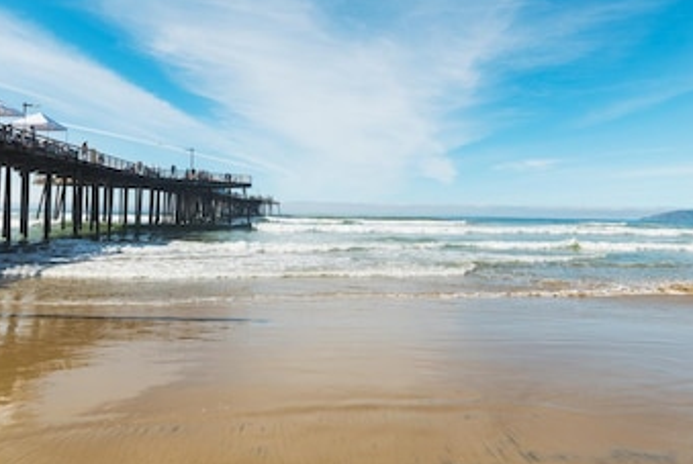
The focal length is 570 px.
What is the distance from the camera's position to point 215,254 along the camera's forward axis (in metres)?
23.8

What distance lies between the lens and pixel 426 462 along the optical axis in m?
4.43

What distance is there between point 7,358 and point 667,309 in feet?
41.9

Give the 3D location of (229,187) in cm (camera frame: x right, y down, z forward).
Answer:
(-1178, -453, 5558)

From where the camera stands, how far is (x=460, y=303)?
517 inches

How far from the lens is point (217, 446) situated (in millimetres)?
4509

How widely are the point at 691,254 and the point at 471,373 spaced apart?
33.0 meters

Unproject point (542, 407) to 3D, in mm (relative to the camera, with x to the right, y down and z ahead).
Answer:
(1788, 1611, 5905)

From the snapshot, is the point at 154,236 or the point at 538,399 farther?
the point at 154,236

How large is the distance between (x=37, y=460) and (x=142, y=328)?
5405 mm

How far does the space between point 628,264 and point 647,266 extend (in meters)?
0.93

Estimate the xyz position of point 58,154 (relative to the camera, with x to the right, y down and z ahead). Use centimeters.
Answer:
(-1537, -408, 2827)

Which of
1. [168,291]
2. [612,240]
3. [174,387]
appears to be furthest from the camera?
[612,240]

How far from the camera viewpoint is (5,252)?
22.5m

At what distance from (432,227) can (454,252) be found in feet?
144

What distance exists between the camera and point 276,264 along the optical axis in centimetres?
2020

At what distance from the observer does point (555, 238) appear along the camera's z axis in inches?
2098

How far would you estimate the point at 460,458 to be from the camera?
4.54m

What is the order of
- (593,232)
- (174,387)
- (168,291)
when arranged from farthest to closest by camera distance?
(593,232) → (168,291) → (174,387)

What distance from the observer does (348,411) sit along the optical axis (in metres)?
5.46

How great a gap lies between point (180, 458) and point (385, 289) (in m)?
11.1

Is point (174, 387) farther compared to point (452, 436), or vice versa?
point (174, 387)

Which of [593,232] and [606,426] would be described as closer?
[606,426]
